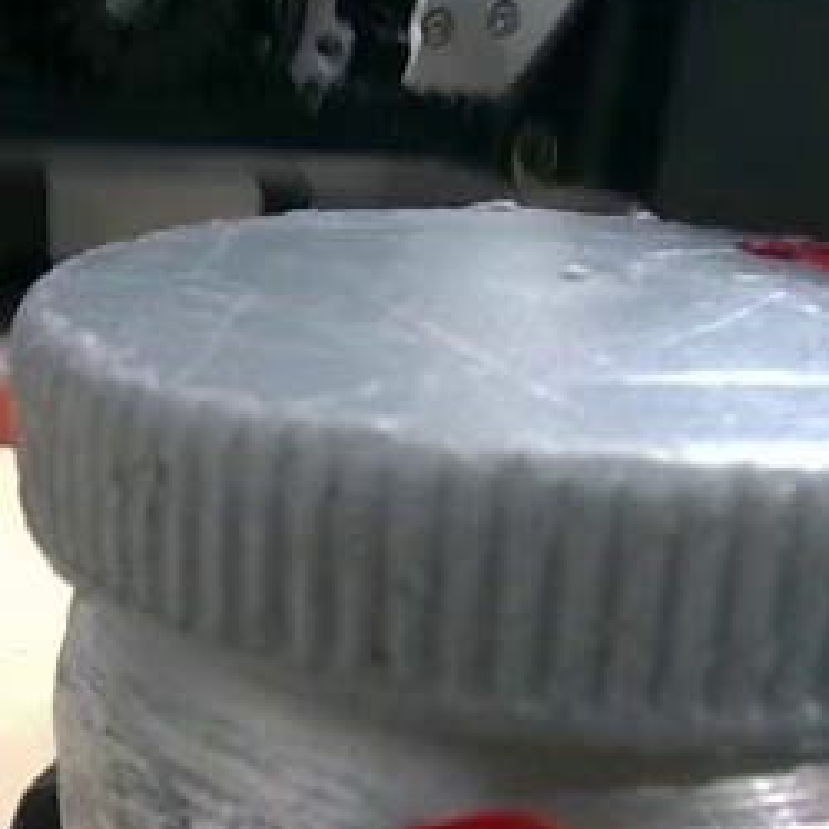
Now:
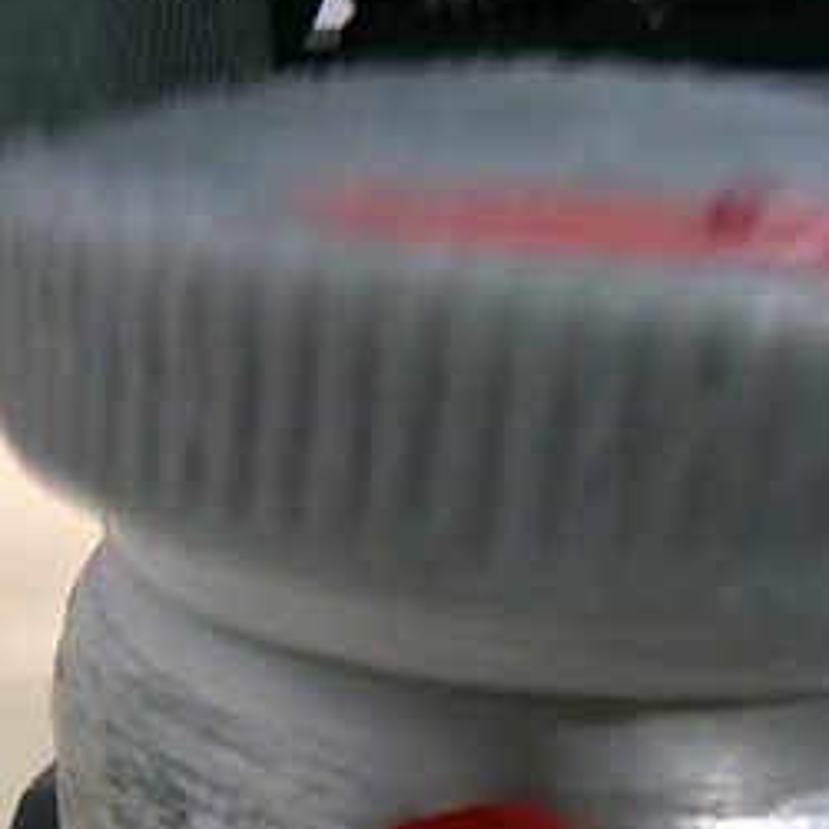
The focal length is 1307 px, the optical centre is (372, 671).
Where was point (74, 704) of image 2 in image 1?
on the gripper
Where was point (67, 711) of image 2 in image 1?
on the gripper
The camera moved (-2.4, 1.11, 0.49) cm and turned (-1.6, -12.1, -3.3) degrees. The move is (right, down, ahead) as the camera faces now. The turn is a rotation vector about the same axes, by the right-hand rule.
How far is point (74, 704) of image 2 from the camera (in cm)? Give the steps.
Same point in image 1: it moves with the camera, so can't triangulate
Depth: about 6.1 cm
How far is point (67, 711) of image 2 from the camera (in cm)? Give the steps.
Same point in image 1: it moves with the camera, so can't triangulate
Depth: about 6.2 cm
